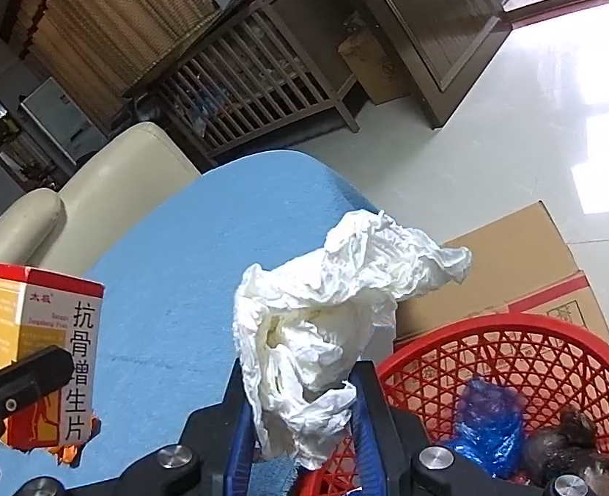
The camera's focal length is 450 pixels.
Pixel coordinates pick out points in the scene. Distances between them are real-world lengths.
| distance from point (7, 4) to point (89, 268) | 4.37m |
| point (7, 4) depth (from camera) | 3.44m |
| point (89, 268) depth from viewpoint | 1.02m |
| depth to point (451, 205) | 1.35m |
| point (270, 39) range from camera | 2.01m |
